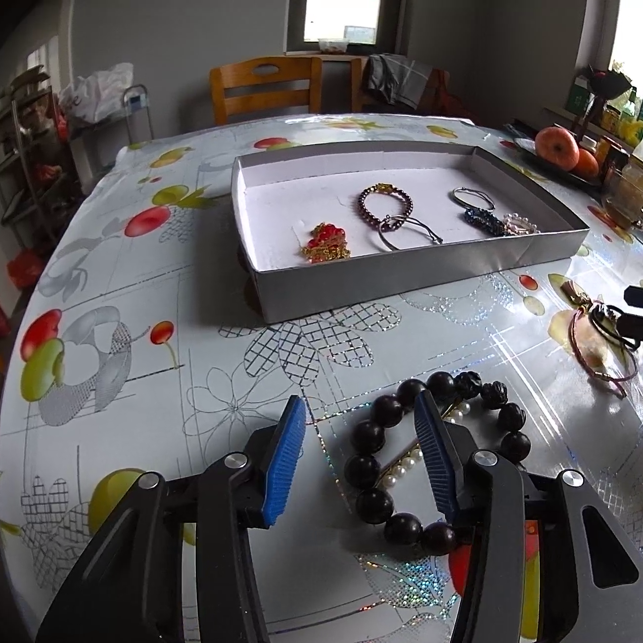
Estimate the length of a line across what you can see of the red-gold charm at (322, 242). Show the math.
Real size ≈ 3.1 cm
Edge pixels: (303, 246), (346, 238)
Size in pixels = √((346 − 303)² + (246 − 238)²) = 44 px
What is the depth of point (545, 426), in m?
0.136
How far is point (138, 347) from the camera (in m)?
0.146
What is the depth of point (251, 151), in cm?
35.1
